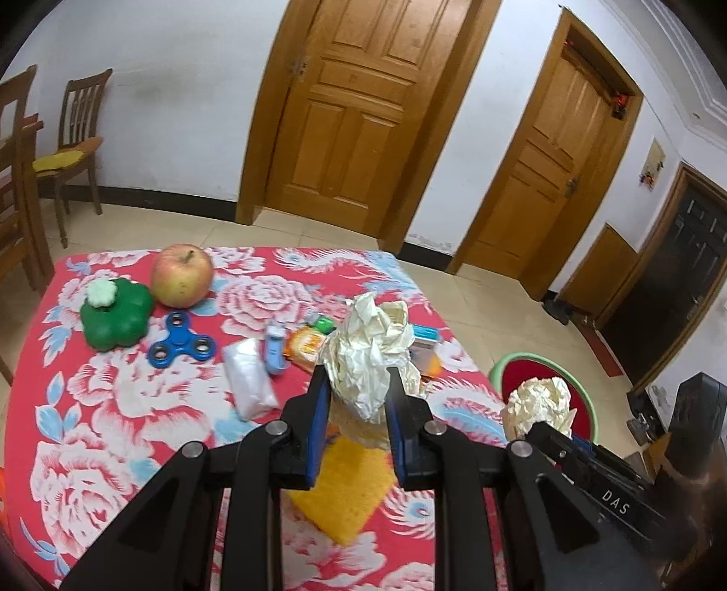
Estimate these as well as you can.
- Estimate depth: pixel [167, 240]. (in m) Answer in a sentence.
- It's roughly 1.179 m from the lens.
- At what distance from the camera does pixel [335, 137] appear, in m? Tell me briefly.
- Estimated at 1.464 m.
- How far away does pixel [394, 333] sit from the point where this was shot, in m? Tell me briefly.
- Looks like 0.122 m.
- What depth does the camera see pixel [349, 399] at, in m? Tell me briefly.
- Roughly 0.103 m from the viewpoint.
